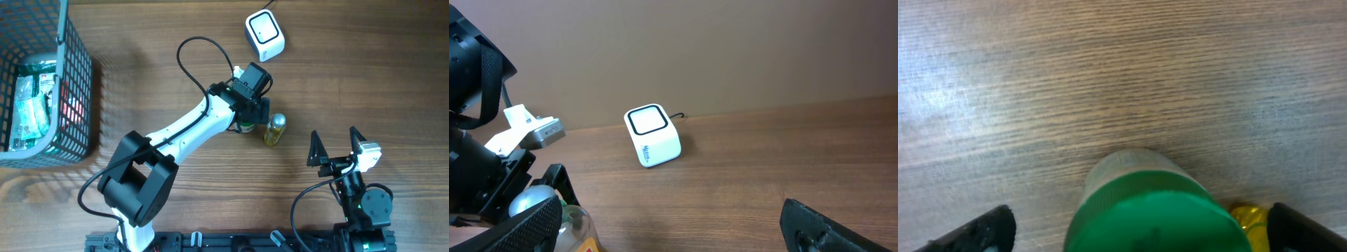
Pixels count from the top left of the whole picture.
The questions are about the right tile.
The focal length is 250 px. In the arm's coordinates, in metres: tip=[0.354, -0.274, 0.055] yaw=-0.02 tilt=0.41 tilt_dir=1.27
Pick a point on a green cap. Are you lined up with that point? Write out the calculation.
Green cap: at (1156, 222)
Where the gripper would land: (1139, 219)
Offset right in the picture ≈ 0.003 m
Offset up in the picture ≈ 0.008 m
Picture right, in the arm's axes = (cos(yaw), sin(yaw)) = (cos(-0.02), sin(-0.02)) = (1.000, -0.020)
Picture up, in the arm's axes = (-sin(yaw), cos(yaw)) = (0.020, 1.000)
Move = offset right × picture right + offset up × picture up = 0.003 × (1.000, -0.020) + 0.008 × (0.020, 1.000) = (0.003, 0.008) m
Goal = tip + move = (0.354, -0.274) + (0.003, 0.008) = (0.357, -0.266) m
Length of the move = √(0.003² + 0.008²) = 0.009 m
Lined up (within 0.02 m)? 0.009 < 0.02, so yes
